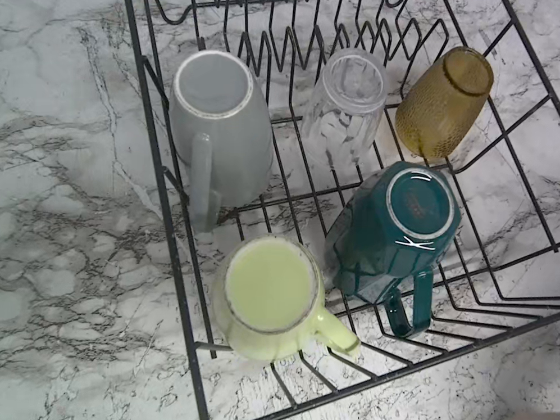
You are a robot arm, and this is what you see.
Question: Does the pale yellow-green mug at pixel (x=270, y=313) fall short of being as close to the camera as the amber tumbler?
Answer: no

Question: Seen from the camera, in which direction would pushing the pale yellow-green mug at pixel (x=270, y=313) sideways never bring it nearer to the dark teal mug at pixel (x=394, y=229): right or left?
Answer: left

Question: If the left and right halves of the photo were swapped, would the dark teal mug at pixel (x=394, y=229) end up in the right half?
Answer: no

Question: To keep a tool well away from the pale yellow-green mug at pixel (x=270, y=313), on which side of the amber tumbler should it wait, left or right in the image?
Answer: right

